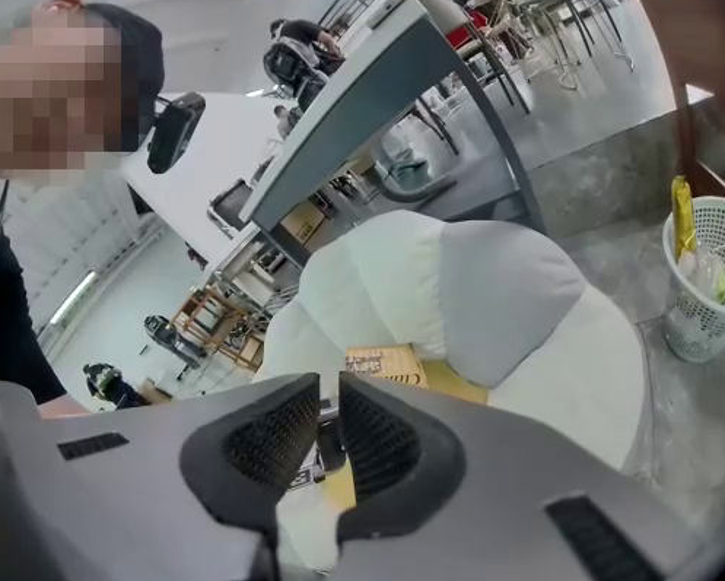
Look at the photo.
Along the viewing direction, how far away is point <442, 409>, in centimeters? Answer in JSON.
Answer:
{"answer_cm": 7.3}
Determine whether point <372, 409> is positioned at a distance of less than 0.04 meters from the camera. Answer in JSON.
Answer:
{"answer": false}
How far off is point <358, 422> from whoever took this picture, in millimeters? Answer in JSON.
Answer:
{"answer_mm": 96}
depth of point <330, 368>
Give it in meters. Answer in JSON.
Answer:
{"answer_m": 0.587}
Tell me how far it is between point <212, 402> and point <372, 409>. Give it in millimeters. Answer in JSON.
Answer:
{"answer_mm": 62}
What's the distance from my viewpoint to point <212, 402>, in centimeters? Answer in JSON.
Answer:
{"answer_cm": 6.9}
